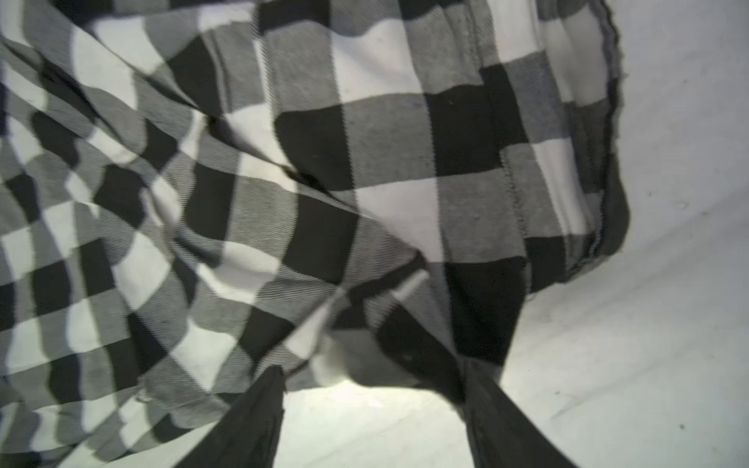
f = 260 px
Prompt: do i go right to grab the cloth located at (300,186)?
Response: Nope.

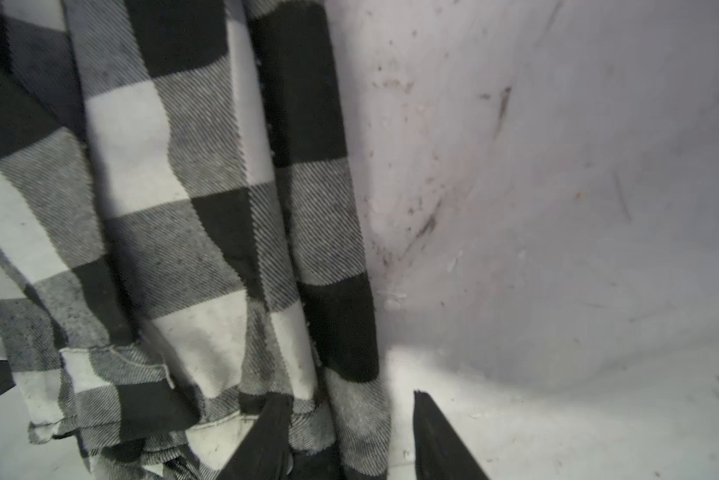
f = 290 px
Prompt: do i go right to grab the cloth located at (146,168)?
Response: Nope.

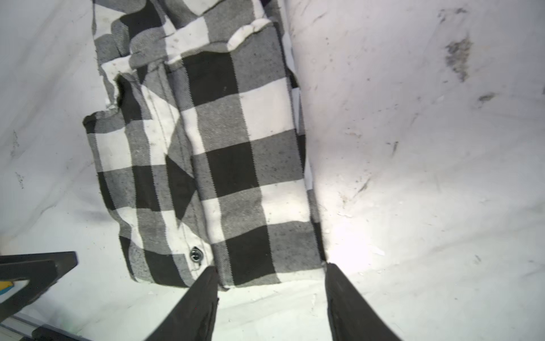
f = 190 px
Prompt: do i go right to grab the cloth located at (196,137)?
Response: Nope.

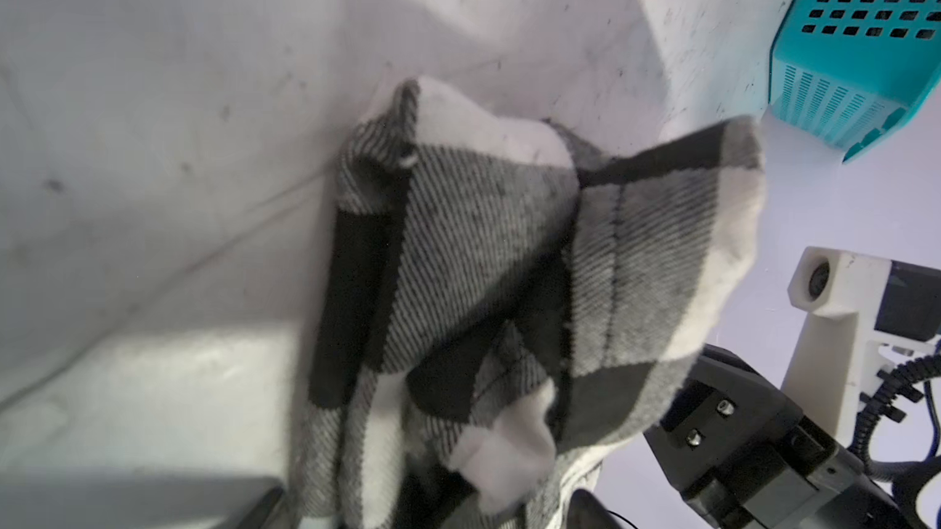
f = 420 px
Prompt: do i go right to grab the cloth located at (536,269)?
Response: Yep.

